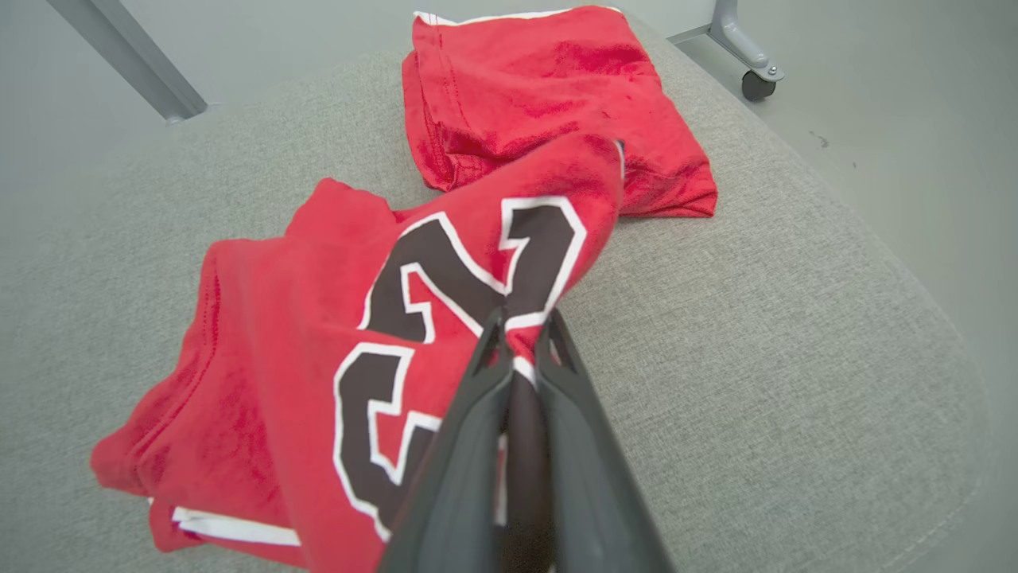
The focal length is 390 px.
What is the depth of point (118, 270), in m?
0.243
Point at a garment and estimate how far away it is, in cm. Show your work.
Position in the image: (521, 78)
Edge pixels: (406, 111), (677, 111)
Span in pixels = 677 − 406 = 271 px
Actual span ≈ 16.2 cm
Depth = focal length × actual span ÷ span in pixels = 390 × 16.2 ÷ 271 = 23.3 cm
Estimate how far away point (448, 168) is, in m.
0.202
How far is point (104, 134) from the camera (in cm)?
58.6
